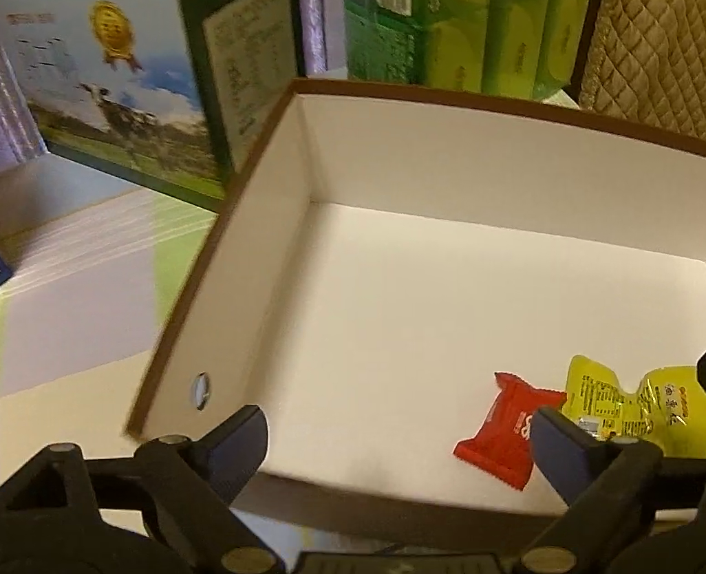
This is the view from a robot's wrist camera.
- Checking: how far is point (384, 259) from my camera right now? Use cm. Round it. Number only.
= 37
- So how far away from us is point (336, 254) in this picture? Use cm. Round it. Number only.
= 38
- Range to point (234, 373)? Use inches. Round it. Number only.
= 11
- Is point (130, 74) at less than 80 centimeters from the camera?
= Yes
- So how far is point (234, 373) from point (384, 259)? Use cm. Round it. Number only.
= 14
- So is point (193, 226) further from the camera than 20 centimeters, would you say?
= Yes
